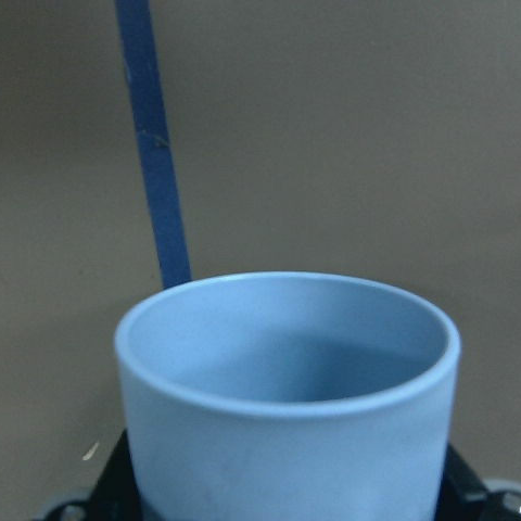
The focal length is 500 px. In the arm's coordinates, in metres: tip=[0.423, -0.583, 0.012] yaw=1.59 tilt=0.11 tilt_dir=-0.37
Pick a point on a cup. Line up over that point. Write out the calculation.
Cup: pixel (288, 395)
Going straight down, the gripper lands at: (275, 415)
Gap right in the picture ≈ 0.004 m
Gap up in the picture ≈ 0.013 m
Picture right, in the arm's axes = (cos(yaw), sin(yaw)) = (cos(1.59), sin(1.59)) = (-0.019, 1.000)
Picture up, in the arm's axes = (-sin(yaw), cos(yaw)) = (-1.000, -0.019)
Move = gap right * picture right + gap up * picture up = 0.004 * (-0.019, 1.000) + 0.013 * (-1.000, -0.019) = (-0.013, 0.004) m
New position = tip + move = (0.423, -0.583) + (-0.013, 0.004) = (0.410, -0.579) m
Distance to move = sqrt((-0.013)^2 + 0.004^2) = 0.014 m
Lined up before the move (within 0.02 m)? 0.014 < 0.02, so yes
